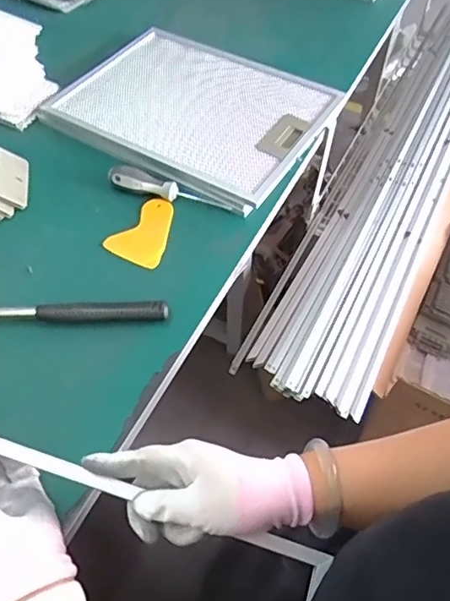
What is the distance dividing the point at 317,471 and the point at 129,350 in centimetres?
22.9

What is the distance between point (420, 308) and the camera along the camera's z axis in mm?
1047

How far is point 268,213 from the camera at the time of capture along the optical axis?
663mm

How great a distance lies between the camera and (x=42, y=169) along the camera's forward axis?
0.705 m

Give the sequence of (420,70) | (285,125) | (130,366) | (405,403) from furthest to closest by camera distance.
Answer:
(420,70), (405,403), (285,125), (130,366)

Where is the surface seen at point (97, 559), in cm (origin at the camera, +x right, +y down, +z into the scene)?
(-11.4, 23.1, 47.9)

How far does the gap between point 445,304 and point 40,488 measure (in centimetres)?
85.9

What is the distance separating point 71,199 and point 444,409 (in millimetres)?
616

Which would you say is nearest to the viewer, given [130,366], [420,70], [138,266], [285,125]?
[130,366]

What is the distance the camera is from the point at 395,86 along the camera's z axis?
3.704 ft

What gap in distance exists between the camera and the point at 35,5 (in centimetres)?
95.9

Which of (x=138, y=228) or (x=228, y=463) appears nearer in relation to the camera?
(x=228, y=463)

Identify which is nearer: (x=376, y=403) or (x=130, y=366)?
(x=130, y=366)

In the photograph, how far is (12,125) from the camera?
745 mm

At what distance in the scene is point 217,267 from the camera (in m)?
0.626

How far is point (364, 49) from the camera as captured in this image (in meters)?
1.028

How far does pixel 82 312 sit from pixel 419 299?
0.720 metres

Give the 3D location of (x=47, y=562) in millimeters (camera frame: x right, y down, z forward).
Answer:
(-125, 184, 377)

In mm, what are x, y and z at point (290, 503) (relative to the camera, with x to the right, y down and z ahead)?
(49, 154, 408)

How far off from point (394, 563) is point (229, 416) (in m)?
1.065

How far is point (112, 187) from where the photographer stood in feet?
2.245

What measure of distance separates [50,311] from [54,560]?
0.251m

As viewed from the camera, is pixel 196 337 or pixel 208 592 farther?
pixel 196 337
